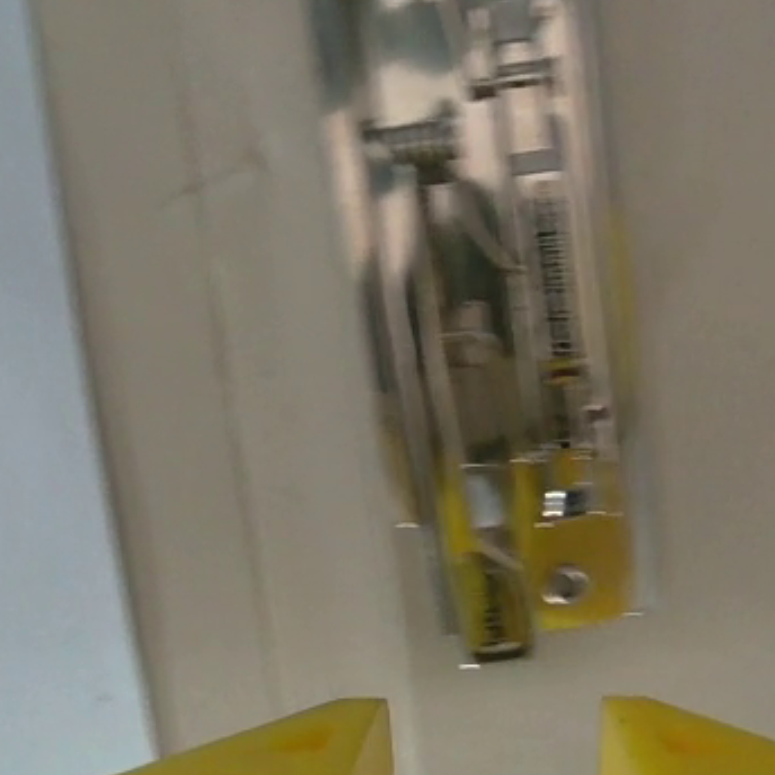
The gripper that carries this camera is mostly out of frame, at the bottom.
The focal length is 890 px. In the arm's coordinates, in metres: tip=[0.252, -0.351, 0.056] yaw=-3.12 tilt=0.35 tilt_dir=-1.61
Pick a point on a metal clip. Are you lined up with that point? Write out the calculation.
Metal clip: at (494, 323)
Where the gripper would land: (489, 635)
Offset right in the image ≈ 0.001 m
Offset up in the image ≈ 0.045 m
Image right, in the arm's axes = (cos(yaw), sin(yaw)) = (cos(-3.12), sin(-3.12)) = (-1.000, -0.022)
Image up, in the arm's axes = (-sin(yaw), cos(yaw)) = (0.022, -1.000)
Move = offset right · image right + offset up · image up = 0.001 · (-1.000, -0.022) + 0.045 · (0.022, -1.000) = (0.000, -0.045) m
Goal = tip + move = (0.252, -0.351) + (0.000, -0.045) = (0.252, -0.396) m
Length of the move = √(0.000² + (-0.045)²) = 0.045 m
Lined up (within 0.02 m)? 0.045 ≥ 0.02, so no
